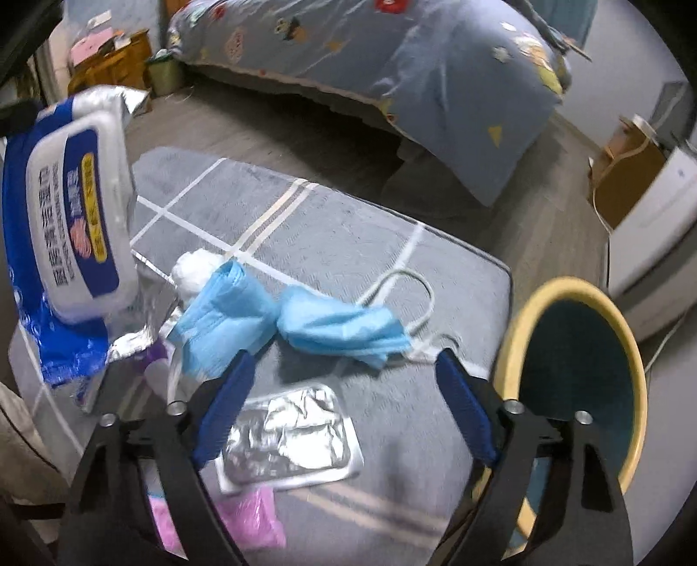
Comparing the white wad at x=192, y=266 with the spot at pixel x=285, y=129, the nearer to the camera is the white wad at x=192, y=266.
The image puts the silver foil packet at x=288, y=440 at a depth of 14 cm.
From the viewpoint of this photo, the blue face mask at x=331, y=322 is 16 cm away.
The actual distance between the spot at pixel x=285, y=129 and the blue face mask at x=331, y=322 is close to 79 cm.
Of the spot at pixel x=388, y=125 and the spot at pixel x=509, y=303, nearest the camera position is the spot at pixel x=509, y=303.
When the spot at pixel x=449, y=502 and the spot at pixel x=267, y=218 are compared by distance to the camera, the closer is the spot at pixel x=449, y=502.
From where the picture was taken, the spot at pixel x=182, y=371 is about 13 cm away.
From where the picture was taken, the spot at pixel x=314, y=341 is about 15 cm away.
